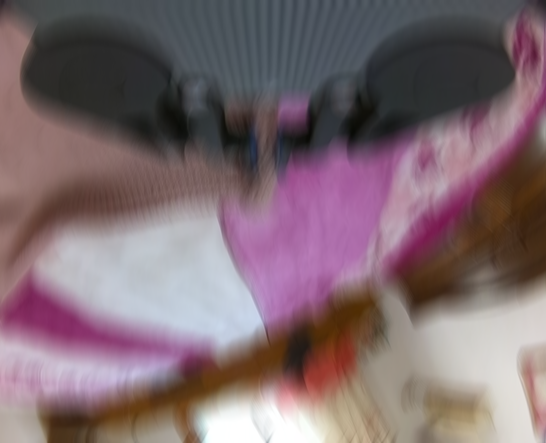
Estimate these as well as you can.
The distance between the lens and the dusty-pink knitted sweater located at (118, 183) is 16.0 cm.
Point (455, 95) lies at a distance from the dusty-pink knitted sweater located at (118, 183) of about 19.8 cm.
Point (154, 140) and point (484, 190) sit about 96.0 cm from each other.
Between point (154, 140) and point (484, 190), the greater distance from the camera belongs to point (484, 190).
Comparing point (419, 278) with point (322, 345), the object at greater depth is point (322, 345).
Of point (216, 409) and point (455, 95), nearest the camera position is point (455, 95).
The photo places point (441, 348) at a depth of 141.8 cm.
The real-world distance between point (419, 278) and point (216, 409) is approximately 205.3 cm.
